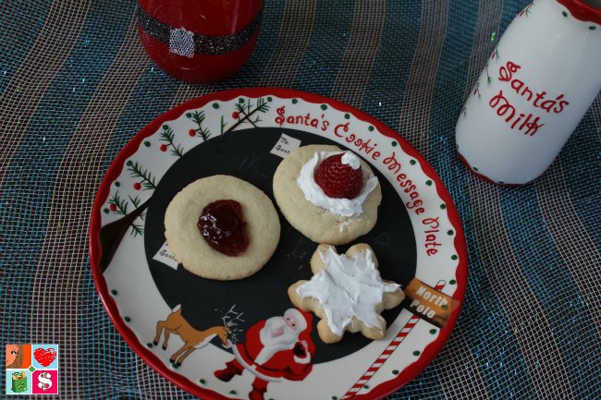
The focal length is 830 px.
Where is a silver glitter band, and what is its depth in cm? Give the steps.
Position in the image: (197, 39)
Edge pixels: (141, 28), (250, 40)
Span in pixels = sqrt((250 - 141)^2 + (40 - 28)^2) = 110 px
True span ≈ 7.6 cm
Distance = focal length * true span / span in pixels = 830 * 7.6 / 110 = 57.3 cm
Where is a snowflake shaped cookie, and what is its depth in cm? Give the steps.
Position in the image: (346, 293)
Edge pixels: (299, 281), (391, 308)
Span in pixels = sqrt((391 - 299)^2 + (308 - 281)^2) = 96 px
True span ≈ 6.1 cm
Distance = focal length * true span / span in pixels = 830 * 6.1 / 96 = 52.7 cm
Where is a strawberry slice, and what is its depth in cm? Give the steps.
Position in the image: (338, 178)
Edge pixels: (317, 166), (360, 189)
Span in pixels = sqrt((360 - 317)^2 + (189 - 166)^2) = 49 px
True span ≈ 3.2 cm
Distance = focal length * true span / span in pixels = 830 * 3.2 / 49 = 54.2 cm
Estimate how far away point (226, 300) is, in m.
0.530
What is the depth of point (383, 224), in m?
0.575
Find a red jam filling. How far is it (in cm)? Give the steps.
Position in the image: (224, 227)
Edge pixels: (212, 202), (238, 255)
Span in pixels = sqrt((238 - 212)^2 + (255 - 202)^2) = 59 px
True span ≈ 3.8 cm
Distance = focal length * true span / span in pixels = 830 * 3.8 / 59 = 53.5 cm
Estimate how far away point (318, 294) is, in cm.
52.2
